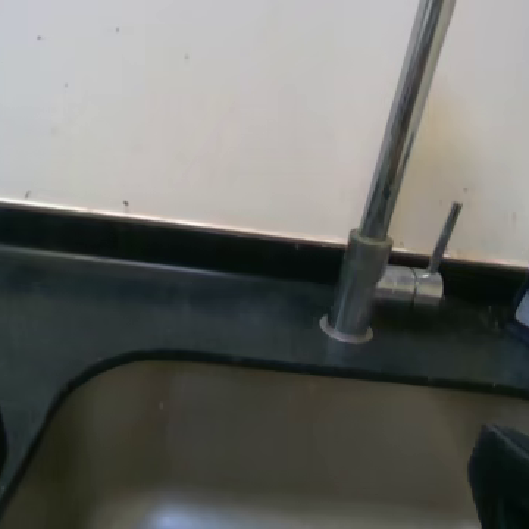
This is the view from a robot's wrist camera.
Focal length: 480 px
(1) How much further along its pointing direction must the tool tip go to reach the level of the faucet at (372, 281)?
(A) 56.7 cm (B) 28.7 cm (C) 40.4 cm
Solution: B
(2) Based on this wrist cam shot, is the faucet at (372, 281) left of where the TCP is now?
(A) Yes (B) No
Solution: B
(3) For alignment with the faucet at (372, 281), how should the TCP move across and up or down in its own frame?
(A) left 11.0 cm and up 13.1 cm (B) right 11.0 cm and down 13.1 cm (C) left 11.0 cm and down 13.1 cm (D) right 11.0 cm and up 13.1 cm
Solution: B
